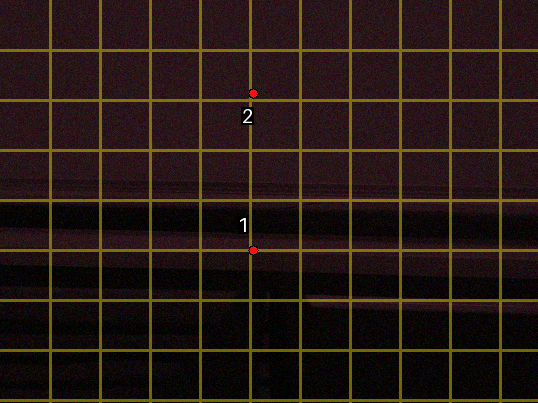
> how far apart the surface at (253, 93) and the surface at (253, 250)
Around 10.8 centimetres
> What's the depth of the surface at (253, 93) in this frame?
Around 21.9 centimetres
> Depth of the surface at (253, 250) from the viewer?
Around 27.5 centimetres
